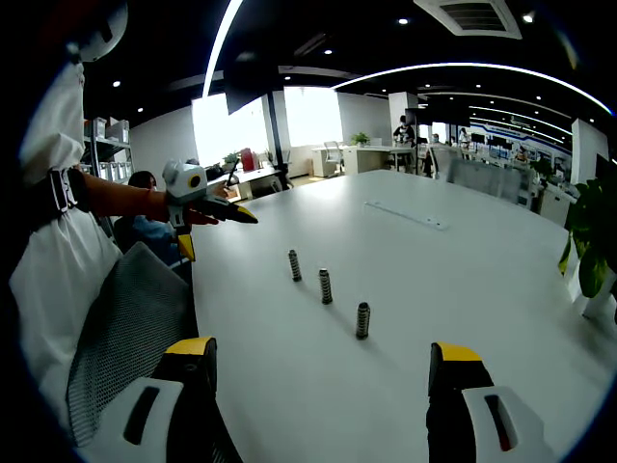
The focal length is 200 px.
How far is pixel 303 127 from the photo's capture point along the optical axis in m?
4.355

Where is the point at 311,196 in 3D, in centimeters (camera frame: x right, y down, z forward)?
(-2.5, -20.9, 81.7)

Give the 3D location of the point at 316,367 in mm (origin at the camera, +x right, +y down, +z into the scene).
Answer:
(-1, 141, 212)

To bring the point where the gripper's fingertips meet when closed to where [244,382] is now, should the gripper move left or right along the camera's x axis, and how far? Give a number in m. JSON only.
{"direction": "left", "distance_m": 0.092}

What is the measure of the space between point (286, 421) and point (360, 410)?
3.01 inches

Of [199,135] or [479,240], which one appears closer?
[479,240]

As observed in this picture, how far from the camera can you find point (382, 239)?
1.483ft

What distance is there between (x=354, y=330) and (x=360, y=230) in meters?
0.300

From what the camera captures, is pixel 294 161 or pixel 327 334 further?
pixel 294 161

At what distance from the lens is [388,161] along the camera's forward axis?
13.141ft

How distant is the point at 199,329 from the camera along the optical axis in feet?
0.882

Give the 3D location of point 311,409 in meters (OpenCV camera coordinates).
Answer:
(-0.006, 0.169, 0.164)

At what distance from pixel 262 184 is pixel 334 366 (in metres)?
2.744

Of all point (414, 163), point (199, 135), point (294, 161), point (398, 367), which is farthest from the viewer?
point (294, 161)

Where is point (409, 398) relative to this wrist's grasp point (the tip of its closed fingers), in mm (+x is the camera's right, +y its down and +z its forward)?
(93, 99, 31)

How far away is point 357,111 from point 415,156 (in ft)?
8.205

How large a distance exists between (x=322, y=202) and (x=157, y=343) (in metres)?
0.662

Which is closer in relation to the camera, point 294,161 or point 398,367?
point 398,367

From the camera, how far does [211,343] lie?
0.093 m

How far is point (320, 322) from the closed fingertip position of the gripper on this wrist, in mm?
152

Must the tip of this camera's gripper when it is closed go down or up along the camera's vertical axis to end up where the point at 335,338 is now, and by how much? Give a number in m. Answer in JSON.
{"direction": "down", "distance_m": 0.056}

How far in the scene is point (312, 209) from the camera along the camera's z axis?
666mm

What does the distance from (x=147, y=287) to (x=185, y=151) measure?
170.29 inches

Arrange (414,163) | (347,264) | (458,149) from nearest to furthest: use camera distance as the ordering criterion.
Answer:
(347,264)
(458,149)
(414,163)

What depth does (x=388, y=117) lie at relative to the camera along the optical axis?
5215 millimetres

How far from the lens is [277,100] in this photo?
379.3cm

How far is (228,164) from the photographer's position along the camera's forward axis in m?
2.931
